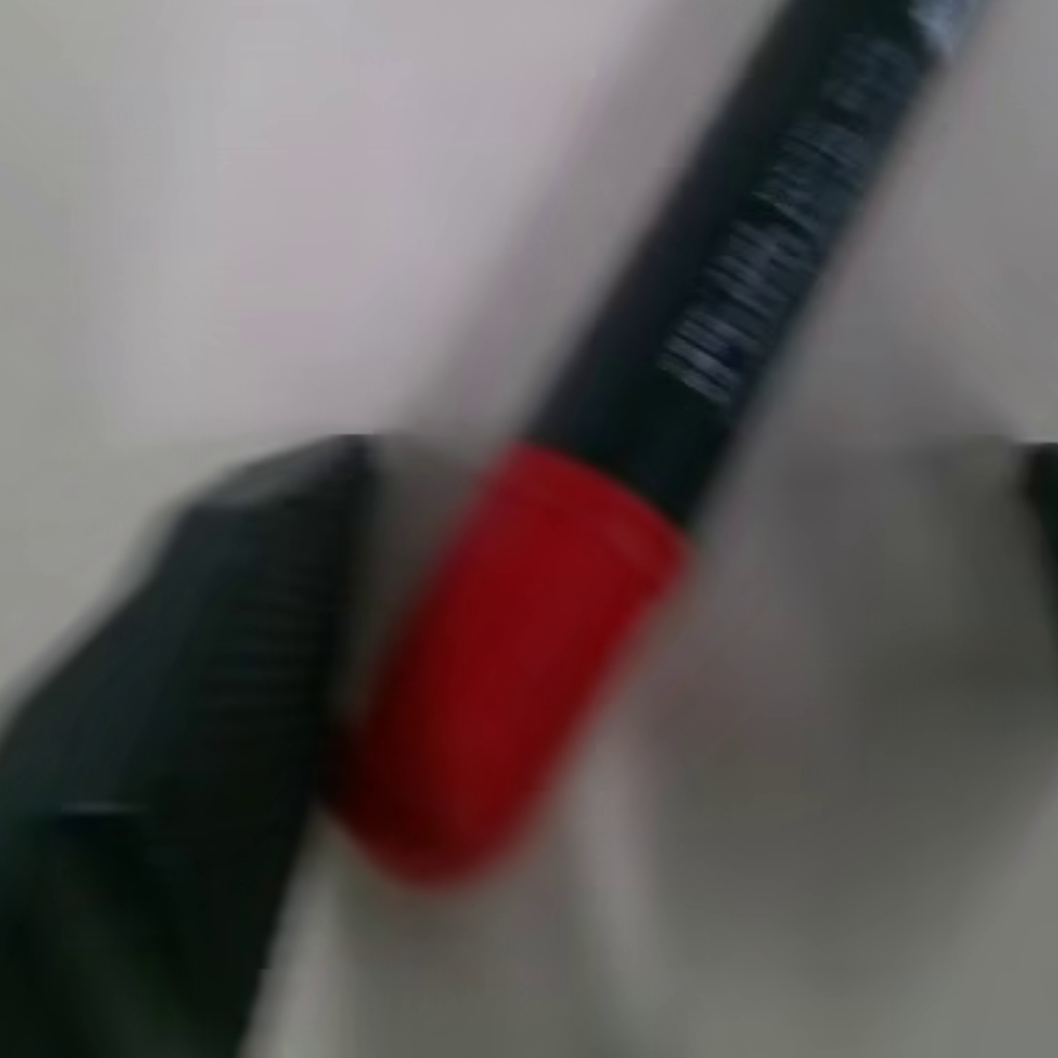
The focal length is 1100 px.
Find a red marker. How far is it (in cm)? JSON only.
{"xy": [569, 549], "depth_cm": 8.5}
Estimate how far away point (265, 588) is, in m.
0.074
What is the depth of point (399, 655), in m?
0.087
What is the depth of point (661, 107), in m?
0.112
